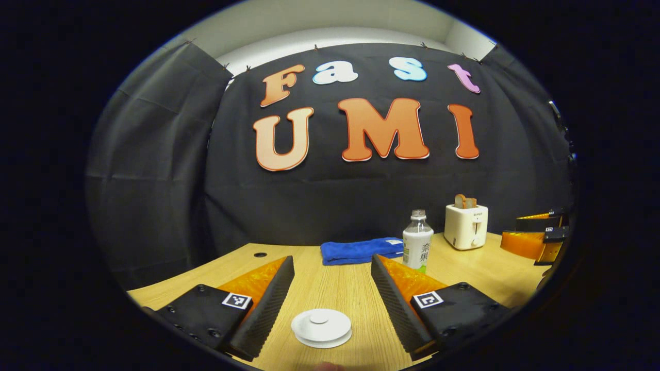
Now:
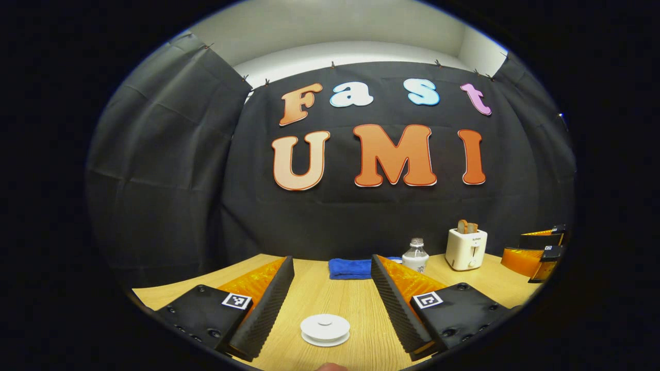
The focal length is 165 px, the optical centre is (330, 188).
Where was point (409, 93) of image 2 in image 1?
[395, 69]
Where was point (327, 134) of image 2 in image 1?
[310, 110]
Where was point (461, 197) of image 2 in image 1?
[456, 171]
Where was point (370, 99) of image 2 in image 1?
[355, 75]
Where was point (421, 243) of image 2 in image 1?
[423, 215]
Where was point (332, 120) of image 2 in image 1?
[315, 97]
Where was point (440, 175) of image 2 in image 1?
[432, 148]
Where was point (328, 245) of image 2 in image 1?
[319, 227]
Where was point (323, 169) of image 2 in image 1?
[308, 146]
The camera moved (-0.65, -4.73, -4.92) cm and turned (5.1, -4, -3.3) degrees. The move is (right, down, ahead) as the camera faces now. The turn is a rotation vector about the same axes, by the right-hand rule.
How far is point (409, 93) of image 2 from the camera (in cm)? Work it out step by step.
Match in image 1: (395, 69)
Lens distortion: too large to triangulate
Estimated depth ≈ 71.0 cm
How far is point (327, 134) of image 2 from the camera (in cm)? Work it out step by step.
Match in image 1: (310, 110)
Lens distortion: too large to triangulate
Estimated depth ≈ 80.4 cm
